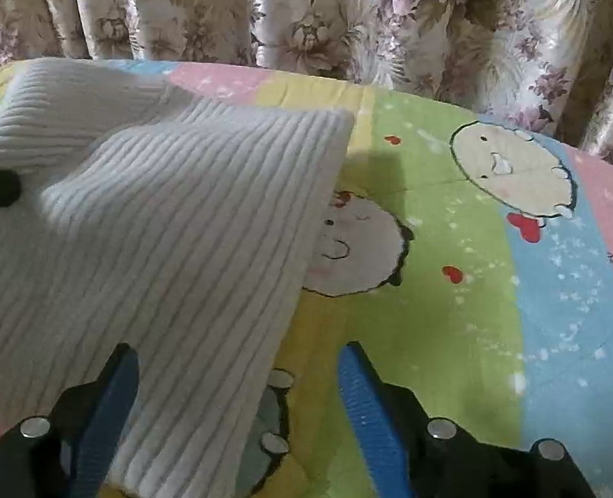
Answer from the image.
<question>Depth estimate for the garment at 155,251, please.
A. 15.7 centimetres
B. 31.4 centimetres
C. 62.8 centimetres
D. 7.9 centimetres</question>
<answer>A.</answer>
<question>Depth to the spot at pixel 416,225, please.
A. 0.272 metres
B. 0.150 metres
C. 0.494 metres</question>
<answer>A.</answer>
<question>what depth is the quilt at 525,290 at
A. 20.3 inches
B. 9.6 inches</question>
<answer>B.</answer>
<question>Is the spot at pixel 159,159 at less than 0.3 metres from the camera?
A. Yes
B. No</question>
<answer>A.</answer>
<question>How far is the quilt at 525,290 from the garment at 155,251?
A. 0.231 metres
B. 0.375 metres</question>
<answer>A.</answer>
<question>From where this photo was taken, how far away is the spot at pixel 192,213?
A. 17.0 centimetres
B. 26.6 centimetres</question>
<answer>A.</answer>
